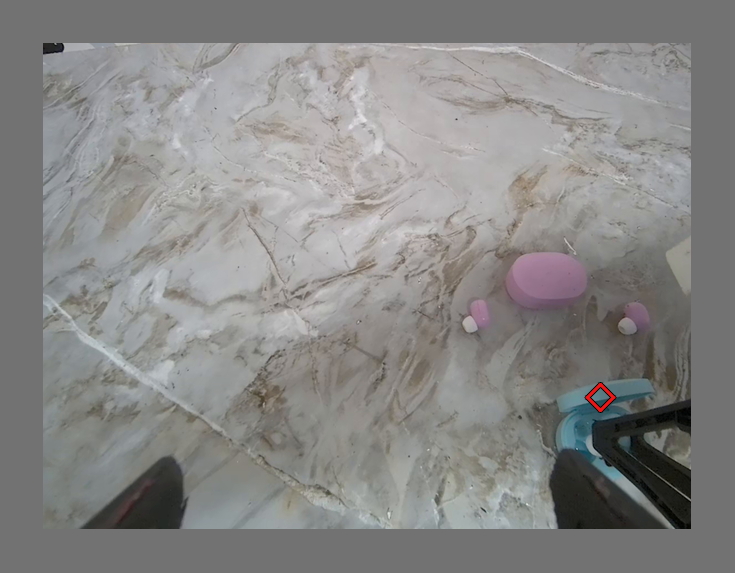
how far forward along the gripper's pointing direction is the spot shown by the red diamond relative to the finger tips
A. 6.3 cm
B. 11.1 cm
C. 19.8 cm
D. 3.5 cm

B

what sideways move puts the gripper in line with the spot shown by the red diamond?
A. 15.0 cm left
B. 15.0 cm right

B

